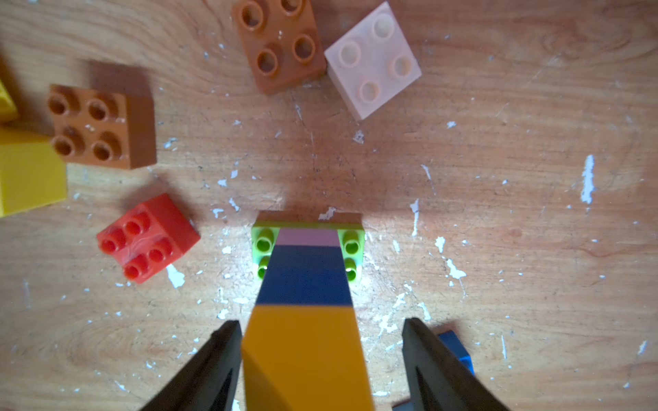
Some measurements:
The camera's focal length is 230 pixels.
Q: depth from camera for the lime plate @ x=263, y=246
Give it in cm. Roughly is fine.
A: About 13 cm from the camera.
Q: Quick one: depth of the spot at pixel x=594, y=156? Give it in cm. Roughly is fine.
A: The depth is 13 cm.
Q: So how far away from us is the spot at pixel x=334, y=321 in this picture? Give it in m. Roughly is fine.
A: Close to 0.07 m.
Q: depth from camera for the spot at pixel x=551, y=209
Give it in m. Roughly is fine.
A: 0.14 m, roughly.
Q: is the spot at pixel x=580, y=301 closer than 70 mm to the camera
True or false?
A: false
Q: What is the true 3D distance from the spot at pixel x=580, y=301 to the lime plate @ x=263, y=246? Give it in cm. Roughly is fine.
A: I'd say 21 cm.
